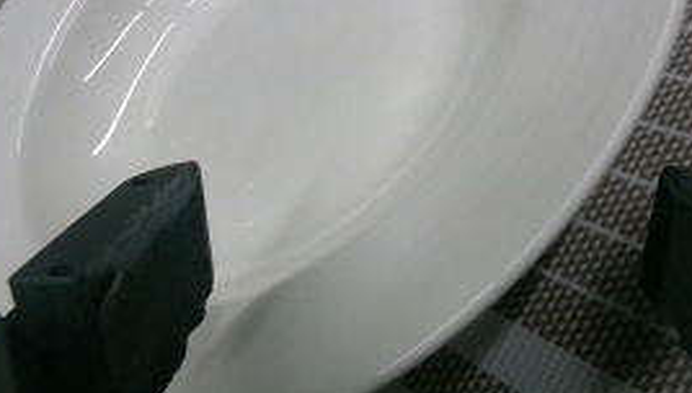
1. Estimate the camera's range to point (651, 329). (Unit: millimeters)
About 96 millimeters
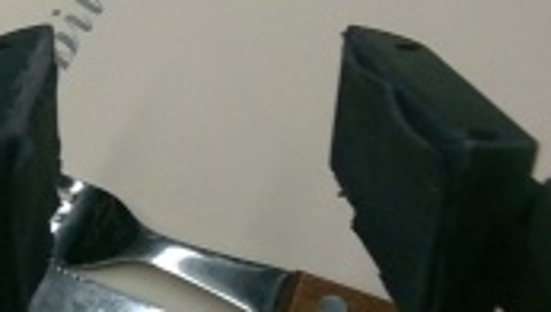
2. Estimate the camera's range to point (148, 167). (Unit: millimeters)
About 190 millimeters
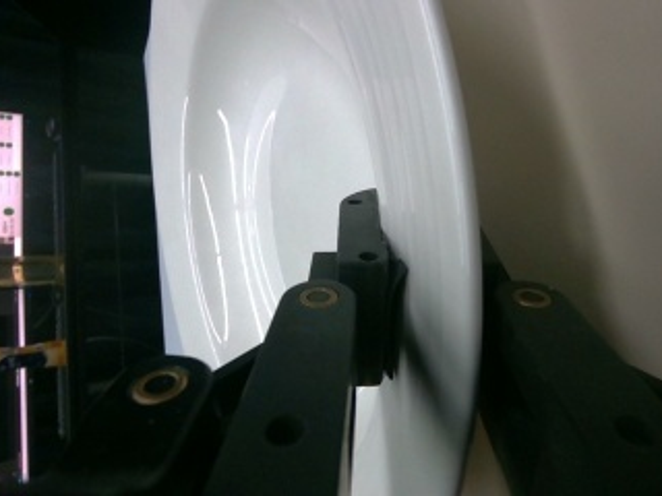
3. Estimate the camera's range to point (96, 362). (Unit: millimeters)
About 1367 millimeters
